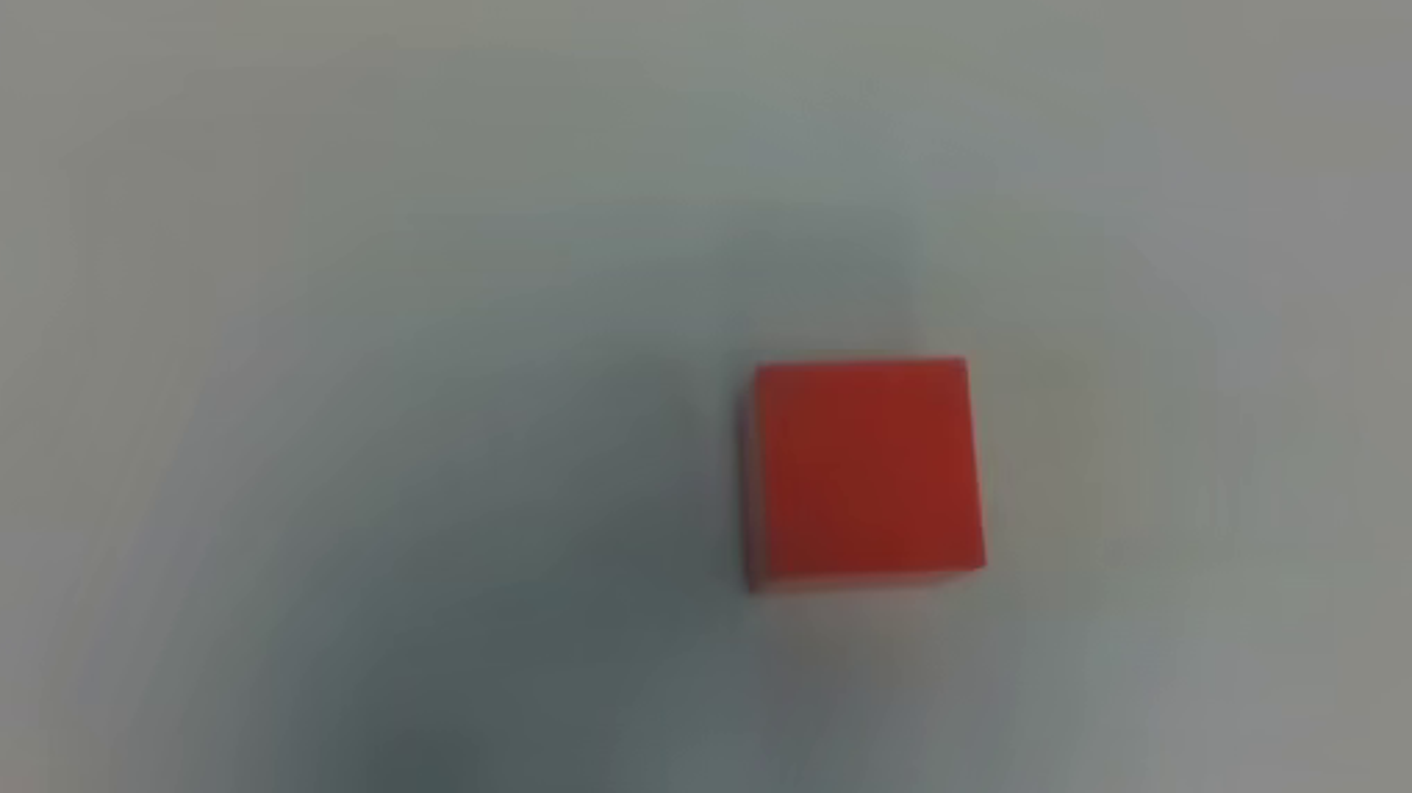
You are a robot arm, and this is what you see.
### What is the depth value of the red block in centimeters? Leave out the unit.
30.3

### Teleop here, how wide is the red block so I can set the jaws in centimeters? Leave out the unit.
4.1

